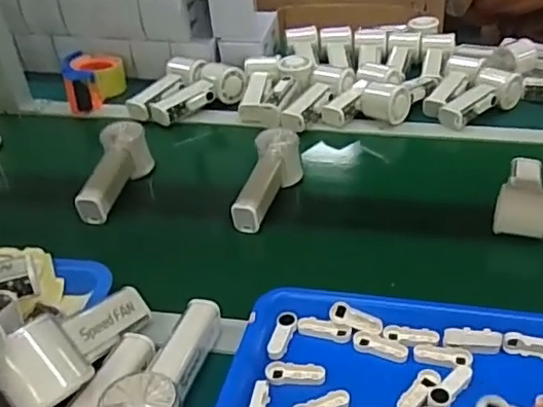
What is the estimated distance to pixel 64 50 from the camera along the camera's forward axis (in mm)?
1066

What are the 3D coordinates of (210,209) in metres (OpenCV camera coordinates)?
(-0.081, 0.009, 0.802)

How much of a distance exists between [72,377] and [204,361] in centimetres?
11.1

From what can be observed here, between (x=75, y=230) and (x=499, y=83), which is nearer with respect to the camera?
(x=499, y=83)

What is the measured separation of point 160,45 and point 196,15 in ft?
0.260

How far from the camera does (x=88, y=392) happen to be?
446 mm

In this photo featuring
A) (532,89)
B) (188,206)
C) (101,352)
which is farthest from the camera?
(532,89)

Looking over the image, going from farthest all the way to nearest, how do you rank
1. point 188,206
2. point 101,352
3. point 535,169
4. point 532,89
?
point 532,89 → point 188,206 → point 535,169 → point 101,352

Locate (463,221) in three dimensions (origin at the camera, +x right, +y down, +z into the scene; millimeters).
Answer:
(245, 23, 713)

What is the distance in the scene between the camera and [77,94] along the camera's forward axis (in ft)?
3.046

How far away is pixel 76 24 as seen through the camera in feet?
3.412

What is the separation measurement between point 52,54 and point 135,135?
399 mm

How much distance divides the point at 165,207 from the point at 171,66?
30.0 centimetres

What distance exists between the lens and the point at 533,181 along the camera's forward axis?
2.192ft

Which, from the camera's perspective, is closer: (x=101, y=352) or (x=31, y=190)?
(x=101, y=352)

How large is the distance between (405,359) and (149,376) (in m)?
0.214

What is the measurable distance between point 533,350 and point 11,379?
414mm

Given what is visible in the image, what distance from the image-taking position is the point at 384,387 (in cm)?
46.3

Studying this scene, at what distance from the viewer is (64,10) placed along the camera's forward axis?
40.63 inches

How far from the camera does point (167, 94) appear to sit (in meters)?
0.943

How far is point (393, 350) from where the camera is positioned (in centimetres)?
49.5

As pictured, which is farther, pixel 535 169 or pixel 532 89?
pixel 532 89

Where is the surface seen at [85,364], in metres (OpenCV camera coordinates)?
(-0.141, 0.124, 0.454)
